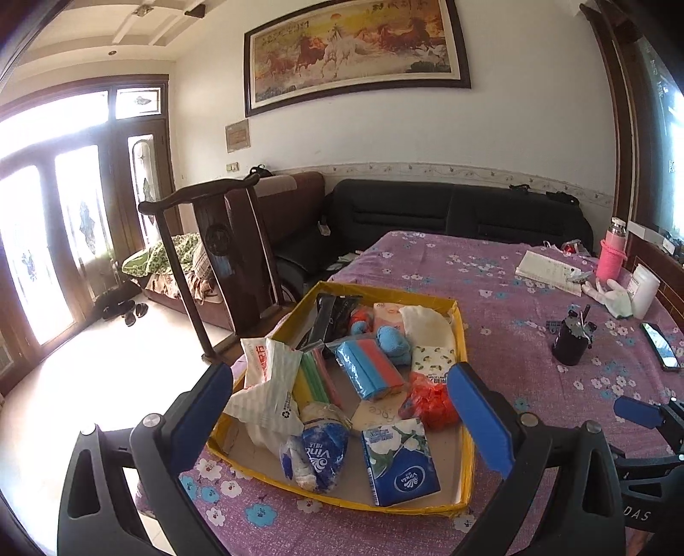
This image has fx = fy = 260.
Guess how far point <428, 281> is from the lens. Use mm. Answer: About 526 millimeters.
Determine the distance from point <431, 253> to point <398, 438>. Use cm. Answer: About 56.6 centimeters.
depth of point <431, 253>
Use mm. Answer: About 673 millimeters.
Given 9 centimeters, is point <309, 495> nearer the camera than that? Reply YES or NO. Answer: NO.
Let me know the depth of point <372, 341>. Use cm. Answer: About 30.7 centimeters.
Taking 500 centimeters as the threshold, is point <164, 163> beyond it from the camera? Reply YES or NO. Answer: NO.
